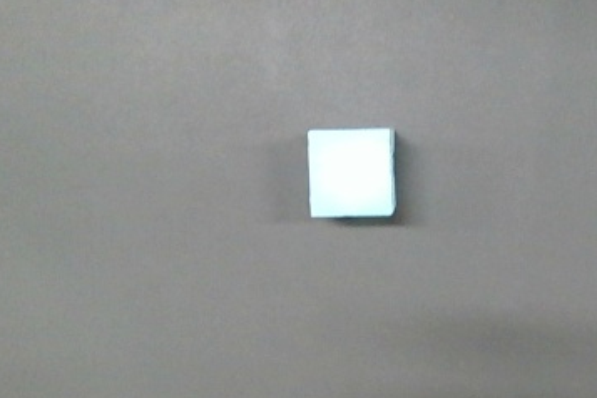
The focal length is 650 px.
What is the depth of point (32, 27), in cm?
50.7
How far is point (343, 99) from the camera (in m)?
0.508
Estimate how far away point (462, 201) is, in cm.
52.0
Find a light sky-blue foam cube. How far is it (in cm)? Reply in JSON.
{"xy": [353, 174], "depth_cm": 46.3}
